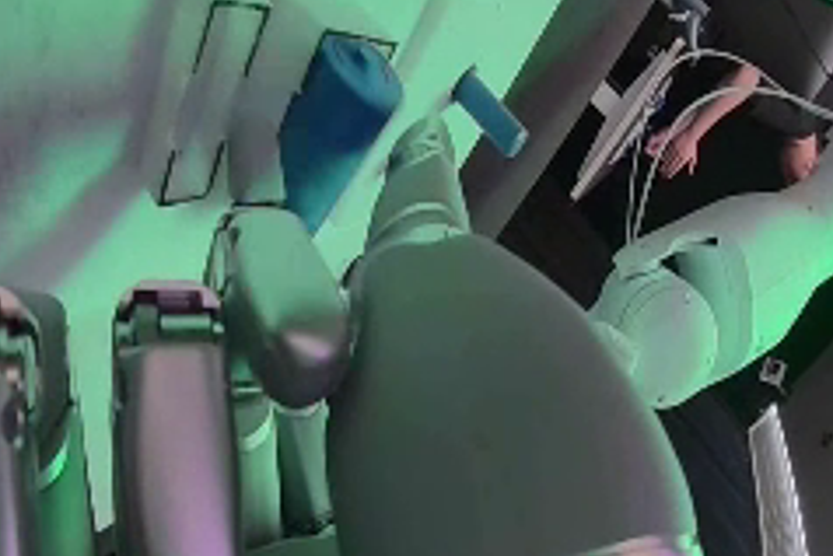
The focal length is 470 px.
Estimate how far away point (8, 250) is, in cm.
11.3
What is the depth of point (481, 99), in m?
0.235
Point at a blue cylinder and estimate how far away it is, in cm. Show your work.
Position in the image: (334, 120)
Endpoints: (293, 105), (365, 148)
Size in pixels = √((365 − 293)² + (148 − 105)²) = 84 px
Actual size ≈ 2.4 cm
Depth = focal length × actual size ÷ size in pixels = 470 × 2.4 ÷ 84 = 13.4 cm
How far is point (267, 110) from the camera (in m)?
0.137
